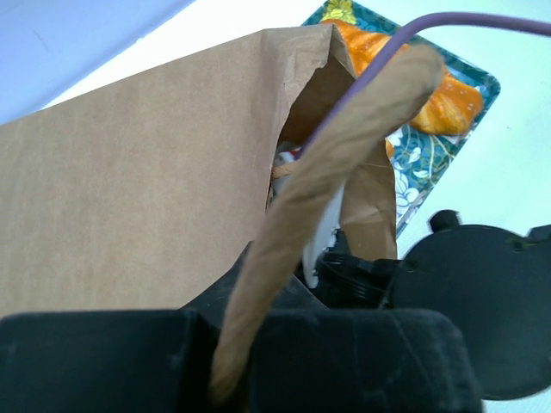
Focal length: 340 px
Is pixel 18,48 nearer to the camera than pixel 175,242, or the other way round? pixel 175,242
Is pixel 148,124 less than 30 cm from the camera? yes
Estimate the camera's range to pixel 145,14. 47.1 cm
